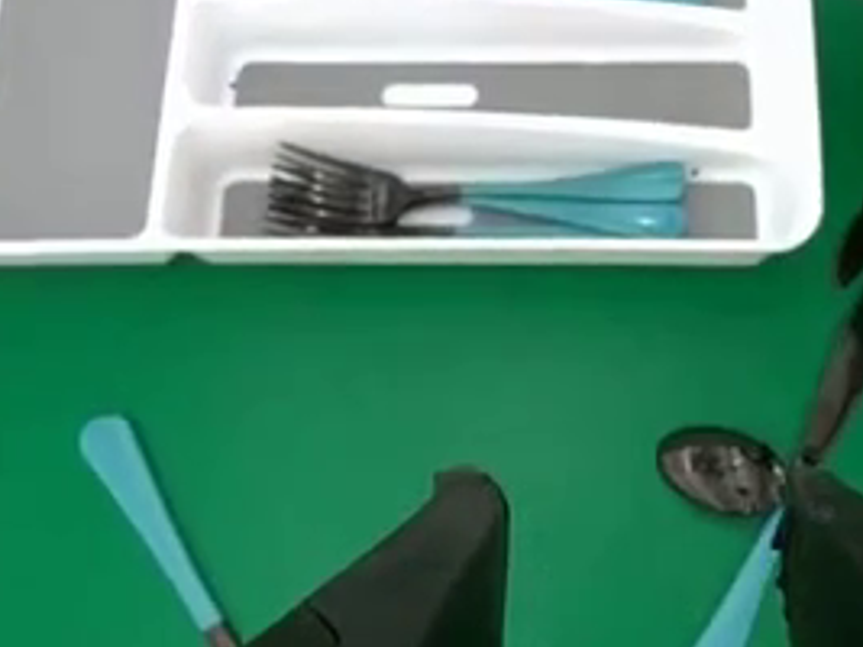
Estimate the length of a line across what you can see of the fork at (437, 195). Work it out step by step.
Real size ≈ 17.3 cm
Edges: (269, 189), (679, 206)
Size in the image = √((679 − 269)² + (206 − 189)²) = 410 px
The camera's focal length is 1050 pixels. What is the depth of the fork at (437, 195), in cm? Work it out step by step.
Depth = focal length × real size ÷ size in the image = 1050 × 17.3 ÷ 410 = 44.3 cm
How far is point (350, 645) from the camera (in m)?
0.067
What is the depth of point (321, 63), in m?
0.477
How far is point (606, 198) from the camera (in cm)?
44.8
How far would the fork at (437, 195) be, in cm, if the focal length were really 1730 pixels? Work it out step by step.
Depth = focal length × real size ÷ size in the image = 1730 × 17.3 ÷ 410 = 73.0 cm
